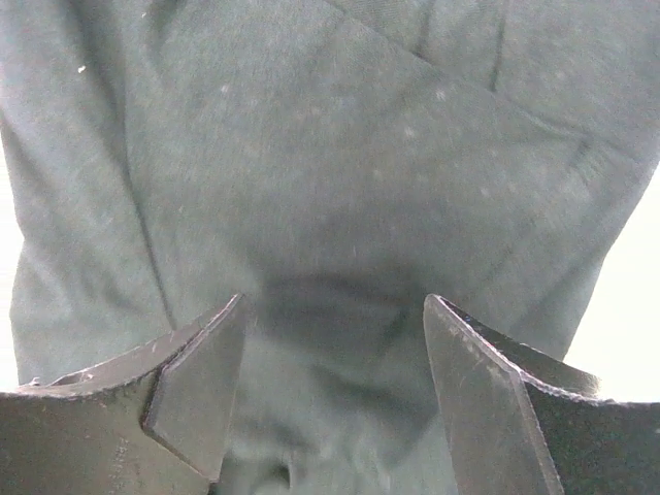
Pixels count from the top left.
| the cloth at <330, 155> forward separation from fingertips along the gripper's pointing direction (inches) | 1.9 |
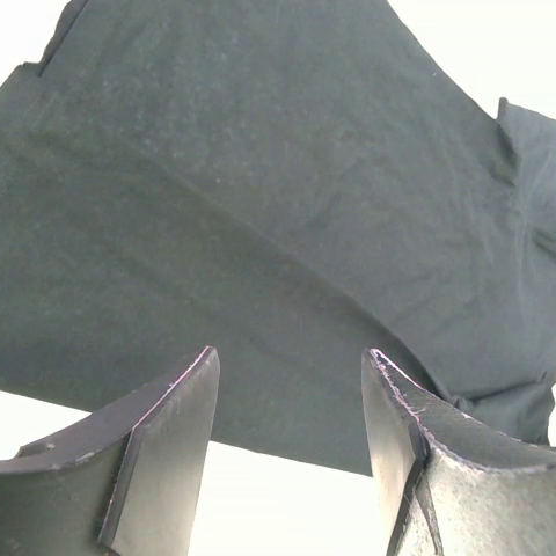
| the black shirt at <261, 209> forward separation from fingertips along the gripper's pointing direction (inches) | 5.9 |
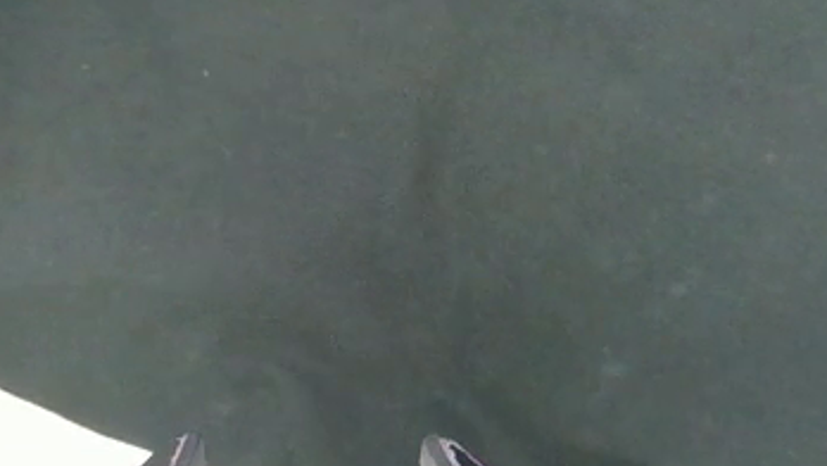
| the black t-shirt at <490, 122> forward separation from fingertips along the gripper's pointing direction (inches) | 2.8 |
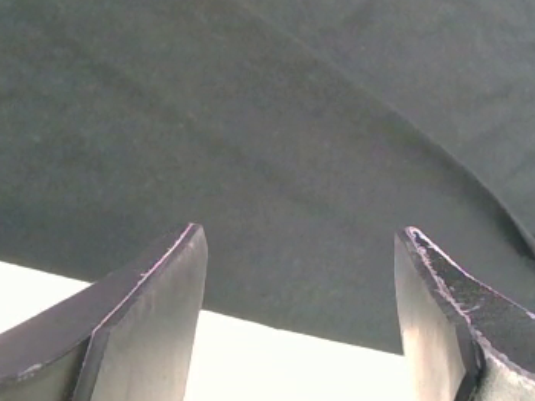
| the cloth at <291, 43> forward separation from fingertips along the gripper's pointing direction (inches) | 5.7 |
